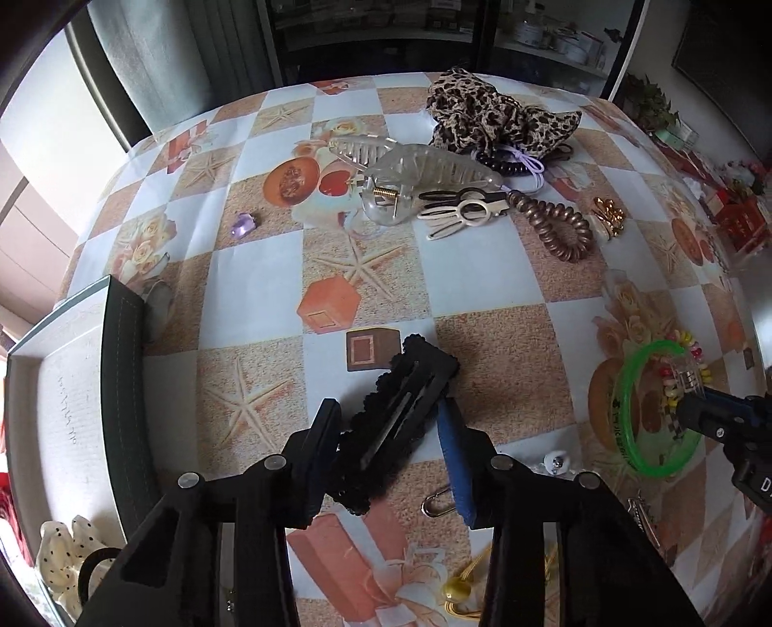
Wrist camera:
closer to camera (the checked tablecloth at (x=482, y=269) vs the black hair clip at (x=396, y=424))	the black hair clip
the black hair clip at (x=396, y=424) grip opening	2.7 centimeters
